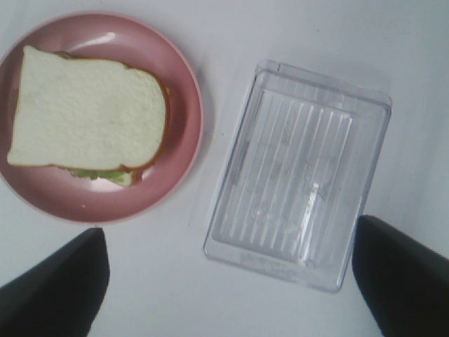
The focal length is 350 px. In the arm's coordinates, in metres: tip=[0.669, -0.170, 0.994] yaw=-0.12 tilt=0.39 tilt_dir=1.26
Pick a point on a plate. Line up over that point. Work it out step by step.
Plate: pixel (95, 35)
Where the gripper would land: (200, 190)
Gap right in the picture ≈ -0.106 m
Gap up in the picture ≈ 0.154 m
Picture right, in the arm's axes = (cos(yaw), sin(yaw)) = (cos(-0.12), sin(-0.12)) = (0.993, -0.120)
Picture up, in the arm's axes = (-sin(yaw), cos(yaw)) = (0.120, 0.993)
Move = gap right · picture right + gap up · picture up = -0.106 · (0.993, -0.120) + 0.154 · (0.120, 0.993) = (-0.087, 0.166) m
Target = tip + move = (0.669, -0.170) + (-0.087, 0.166) = (0.582, -0.004) m
Length of the move = √((-0.087)² + 0.166²) = 0.187 m
Already lined up (within 0.02 m)? 0.187 ≥ 0.02, so no
